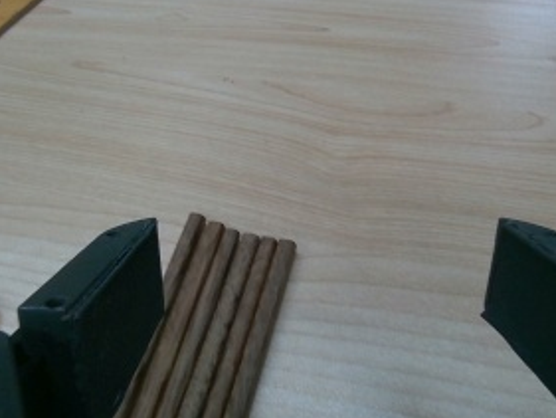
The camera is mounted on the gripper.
Q: The surface at (432, 357) to the wooden chopsticks located at (216, 341), how far? Give it in metres. Round it. Reply in plain English.
A: Straight-line distance, the surface at (432, 357) to the wooden chopsticks located at (216, 341): 0.07 m.
Q: Depth of the surface at (279, 409) from the viewer? Give it in metres. Round it. Use a full sentence.
A: The surface at (279, 409) lies at roughly 0.13 m from the camera.
Q: From this vantage point, how far off is the wooden chopsticks located at (216, 341)? Give it in metres. Round it. Use a full sentence.
A: The wooden chopsticks located at (216, 341) have a depth from the camera of 0.14 m.
Q: Find the distance between the surface at (299, 240) and the camera. Give it in metres. Round it. Use a full sentence.
A: The surface at (299, 240) appears at a camera distance of 0.17 m.
Q: I'd like to know the distance between the surface at (299, 240) and the surface at (438, 327). Give it in metres. Round it. Use a full sentence.
A: The surface at (299, 240) and the surface at (438, 327) are 0.06 m apart.
Q: The surface at (463, 272) closer than 0.3 m to the lens? (Y/N)
A: Y.
Q: Find the depth of the surface at (458, 337). Give it in metres. Round it. Use a full sentence.
A: From where the picture was taken, the surface at (458, 337) is about 0.14 m away.
Q: Estimate the true distance between the surface at (297, 90) and the surface at (458, 337). Give it in metres. Round it. Use a full sentence.
A: The direct distance between the surface at (297, 90) and the surface at (458, 337) works out to 0.15 m.
